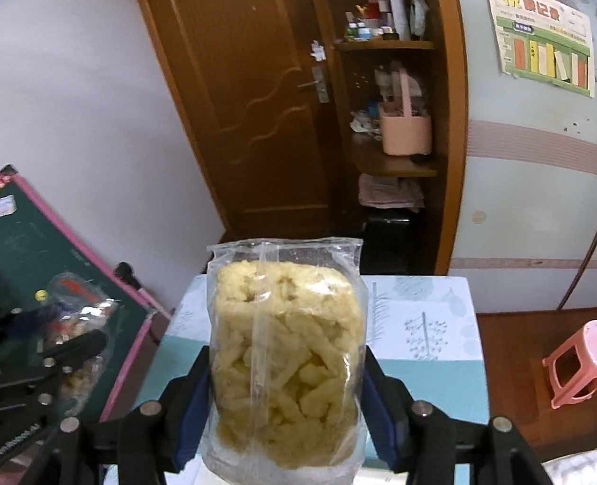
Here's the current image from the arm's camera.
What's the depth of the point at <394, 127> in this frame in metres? Depth: 0.89 m.
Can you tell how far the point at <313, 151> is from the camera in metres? The point at <313, 151> sits about 1.51 m away.
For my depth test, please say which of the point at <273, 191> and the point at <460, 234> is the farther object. The point at <273, 191> is further away.
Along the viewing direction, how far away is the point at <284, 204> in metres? 1.78 m from the camera.
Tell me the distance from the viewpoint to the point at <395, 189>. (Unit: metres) About 1.21 m.
